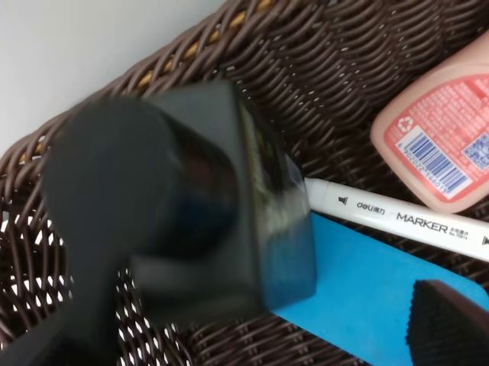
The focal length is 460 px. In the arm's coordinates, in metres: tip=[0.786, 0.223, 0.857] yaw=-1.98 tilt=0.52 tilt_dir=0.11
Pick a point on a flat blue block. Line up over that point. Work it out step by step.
Flat blue block: at (367, 293)
Spot straight below the gripper: (261, 299)
Error right in the image ~ 0.025 m
Error up in the image ~ -0.013 m
Image right, in the arm's axes = (cos(yaw), sin(yaw)) = (cos(-1.98), sin(-1.98)) = (-0.398, -0.917)
Image up, in the arm's axes = (-sin(yaw), cos(yaw)) = (0.917, -0.398)
Move = error right * image right + error up * image up = 0.025 * (-0.398, -0.917) + (-0.013) * (0.917, -0.398) = (-0.022, -0.018) m
Goal = tip + move = (0.786, 0.223) + (-0.022, -0.018) = (0.764, 0.205) m
Length of the move = sqrt((-0.022)**2 + (-0.018)**2) = 0.028 m
Lined up before the move (within 0.02 m)? 0.028 >= 0.02, so no
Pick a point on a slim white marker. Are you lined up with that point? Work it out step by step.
Slim white marker: at (397, 219)
Spot straight below the gripper: (261, 299)
Error right in the image ~ 0.039 m
Error up in the image ~ 0.019 m
Image right, in the arm's axes = (cos(yaw), sin(yaw)) = (cos(-1.98), sin(-1.98)) = (-0.398, -0.917)
Image up, in the arm's axes = (-sin(yaw), cos(yaw)) = (0.917, -0.398)
Move = error right * image right + error up * image up = 0.039 * (-0.398, -0.917) + 0.019 * (0.917, -0.398) = (0.002, -0.043) m
Goal = tip + move = (0.786, 0.223) + (0.002, -0.043) = (0.788, 0.180) m
Length of the move = sqrt(0.002**2 + (-0.043)**2) = 0.043 m
Lined up (within 0.02 m)? 0.043 >= 0.02, so no
